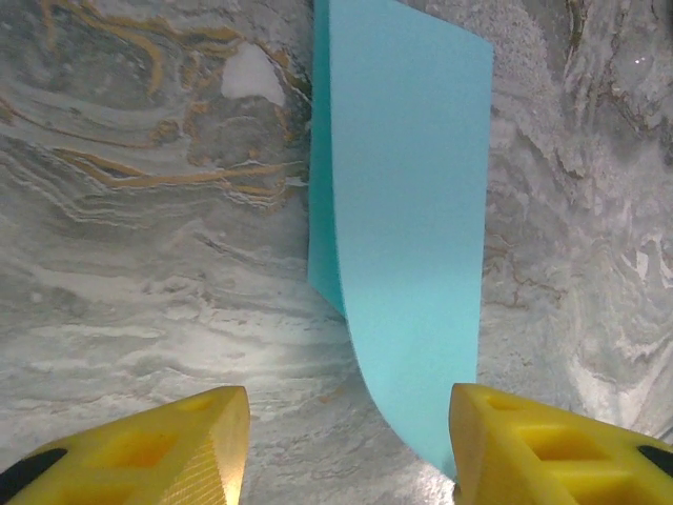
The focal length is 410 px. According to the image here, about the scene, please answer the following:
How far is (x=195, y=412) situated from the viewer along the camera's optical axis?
0.08 metres

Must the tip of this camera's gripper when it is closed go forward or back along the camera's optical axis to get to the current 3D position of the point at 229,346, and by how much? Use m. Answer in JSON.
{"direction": "forward", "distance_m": 0.052}

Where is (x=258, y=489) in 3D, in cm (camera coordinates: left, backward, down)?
(3.3, -16.4, 9.5)

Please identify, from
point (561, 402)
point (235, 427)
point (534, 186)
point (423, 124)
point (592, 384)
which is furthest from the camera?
point (592, 384)

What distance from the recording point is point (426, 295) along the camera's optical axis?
0.18m

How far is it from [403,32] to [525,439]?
0.15 meters

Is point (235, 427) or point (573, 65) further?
point (573, 65)

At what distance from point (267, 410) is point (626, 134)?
0.30 m

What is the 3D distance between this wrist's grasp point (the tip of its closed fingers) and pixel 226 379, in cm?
6.9

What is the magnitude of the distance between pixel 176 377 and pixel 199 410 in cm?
6.4

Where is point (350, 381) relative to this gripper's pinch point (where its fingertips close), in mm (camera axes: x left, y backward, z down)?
(-3, -89, 21)

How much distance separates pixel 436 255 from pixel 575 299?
165 mm

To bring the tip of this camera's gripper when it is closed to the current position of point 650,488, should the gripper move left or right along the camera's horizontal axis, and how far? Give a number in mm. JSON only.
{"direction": "right", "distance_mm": 40}

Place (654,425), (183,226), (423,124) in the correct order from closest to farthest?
(183,226) < (423,124) < (654,425)

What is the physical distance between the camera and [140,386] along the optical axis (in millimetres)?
130

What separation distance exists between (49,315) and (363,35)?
134mm

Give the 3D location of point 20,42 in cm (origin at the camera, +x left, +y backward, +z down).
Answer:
(7.8, -9.9, -5.1)

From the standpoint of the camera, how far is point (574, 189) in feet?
0.86

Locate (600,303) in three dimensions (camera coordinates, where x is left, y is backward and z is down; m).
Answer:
(-0.201, -0.316, 0.039)

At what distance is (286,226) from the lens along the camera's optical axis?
0.15 m

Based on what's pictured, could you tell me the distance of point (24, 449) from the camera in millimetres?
115

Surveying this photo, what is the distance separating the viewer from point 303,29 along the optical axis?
139mm

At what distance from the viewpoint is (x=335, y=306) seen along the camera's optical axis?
6.29 inches

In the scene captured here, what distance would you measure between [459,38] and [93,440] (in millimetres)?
189

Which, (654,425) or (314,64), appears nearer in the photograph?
(314,64)

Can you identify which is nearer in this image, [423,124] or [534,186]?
[423,124]

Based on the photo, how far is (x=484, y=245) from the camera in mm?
217
